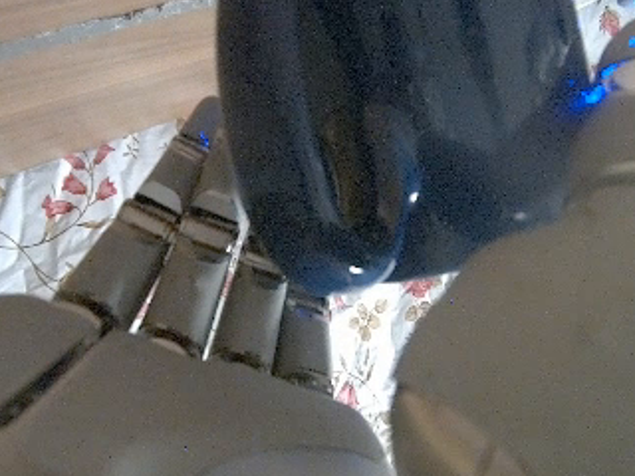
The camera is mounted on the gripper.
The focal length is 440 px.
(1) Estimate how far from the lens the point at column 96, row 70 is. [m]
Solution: 0.29 meters
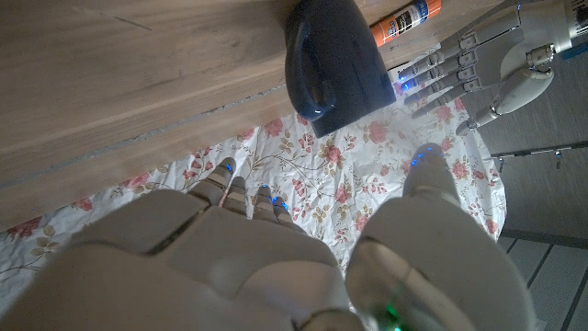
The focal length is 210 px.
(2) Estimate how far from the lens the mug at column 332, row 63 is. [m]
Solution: 0.17 meters
